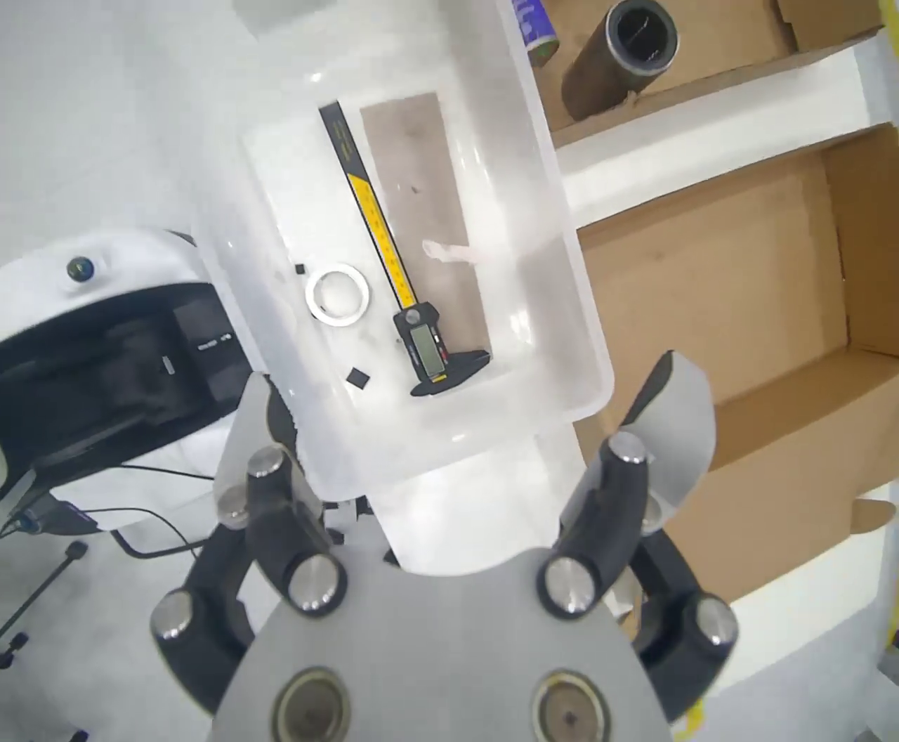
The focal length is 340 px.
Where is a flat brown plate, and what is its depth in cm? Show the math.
Location: (421, 198)
Edge pixels: (397, 100), (451, 350)
Span in the image = sqrt((451 - 397)**2 + (350 - 100)**2) = 256 px
Physical span ~ 19.8 cm
Distance = focal length * physical span / span in the image = 340 * 19.8 / 256 = 26.3 cm
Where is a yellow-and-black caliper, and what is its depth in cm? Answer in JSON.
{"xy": [392, 280], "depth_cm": 26.6}
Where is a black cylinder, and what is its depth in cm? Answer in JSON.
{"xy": [618, 57], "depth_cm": 19.2}
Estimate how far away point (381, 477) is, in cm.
20.8
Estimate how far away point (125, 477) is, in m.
0.625
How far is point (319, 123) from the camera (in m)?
0.246
